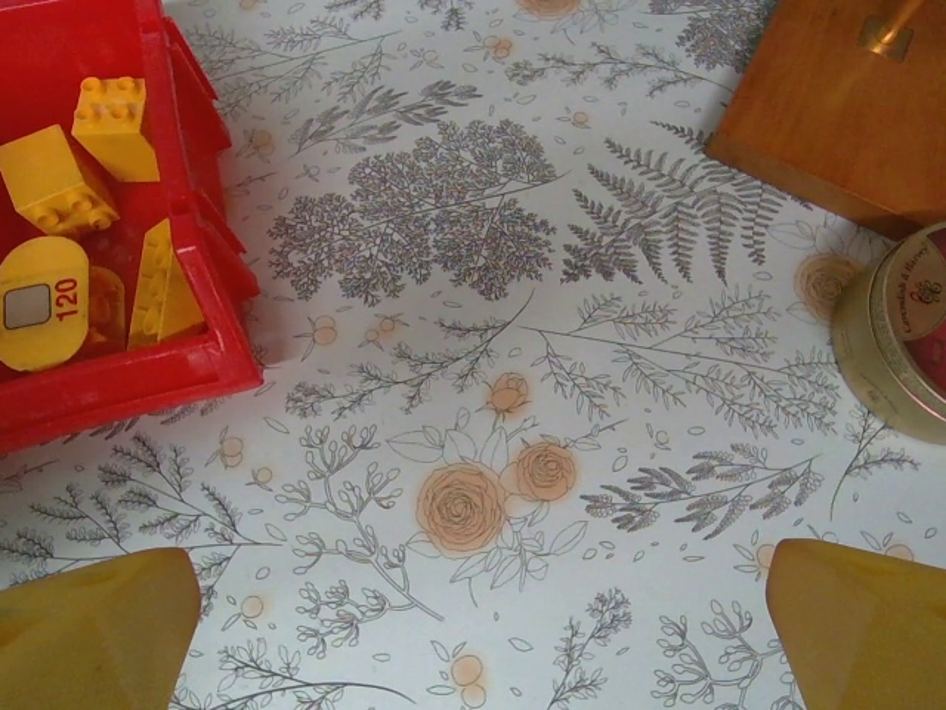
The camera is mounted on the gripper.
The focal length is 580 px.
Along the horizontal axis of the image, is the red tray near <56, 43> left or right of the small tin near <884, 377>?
Left.
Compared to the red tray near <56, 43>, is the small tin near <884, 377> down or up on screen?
Down.
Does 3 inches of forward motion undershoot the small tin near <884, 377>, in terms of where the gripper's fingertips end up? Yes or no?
Yes.
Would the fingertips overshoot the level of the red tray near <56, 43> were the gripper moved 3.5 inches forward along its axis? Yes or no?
No.
